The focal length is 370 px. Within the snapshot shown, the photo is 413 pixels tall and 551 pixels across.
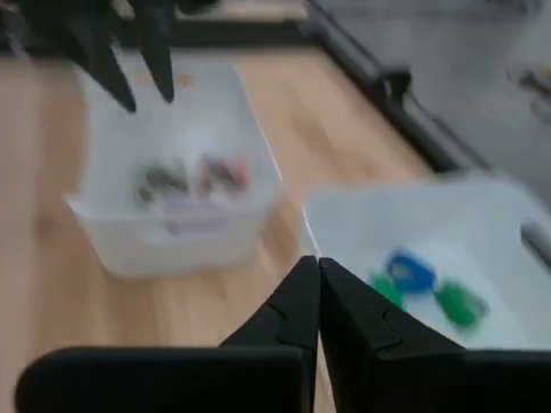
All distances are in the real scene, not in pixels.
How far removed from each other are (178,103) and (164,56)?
131 millimetres

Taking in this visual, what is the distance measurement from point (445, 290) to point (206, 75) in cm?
28.6

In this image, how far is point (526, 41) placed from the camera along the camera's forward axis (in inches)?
134.72

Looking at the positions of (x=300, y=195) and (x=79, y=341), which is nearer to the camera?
(x=79, y=341)

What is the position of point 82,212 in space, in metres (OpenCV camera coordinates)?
(-0.114, 0.004, 0.224)

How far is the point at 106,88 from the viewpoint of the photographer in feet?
0.781

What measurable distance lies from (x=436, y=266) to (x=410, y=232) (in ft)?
0.127

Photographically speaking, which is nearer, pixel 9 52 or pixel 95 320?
pixel 95 320

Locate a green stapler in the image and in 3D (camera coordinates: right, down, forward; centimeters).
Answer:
(452, 303), at (14.0, 7.7, 29.1)

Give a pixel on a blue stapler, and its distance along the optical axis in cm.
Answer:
[409, 272], 30.5 cm

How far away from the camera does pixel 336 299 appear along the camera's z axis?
0.078 metres

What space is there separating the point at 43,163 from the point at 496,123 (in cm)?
260.1

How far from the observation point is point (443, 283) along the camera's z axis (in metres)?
0.299

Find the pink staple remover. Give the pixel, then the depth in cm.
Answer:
(222,173), 36.8 cm

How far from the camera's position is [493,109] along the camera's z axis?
2.458m

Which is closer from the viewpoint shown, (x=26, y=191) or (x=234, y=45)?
(x=26, y=191)

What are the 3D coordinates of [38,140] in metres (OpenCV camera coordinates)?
(-0.229, -0.064, 0.366)

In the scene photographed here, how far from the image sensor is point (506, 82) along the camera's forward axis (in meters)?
2.772

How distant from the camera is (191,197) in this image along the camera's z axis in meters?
0.334

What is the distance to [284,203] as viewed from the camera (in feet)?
1.184
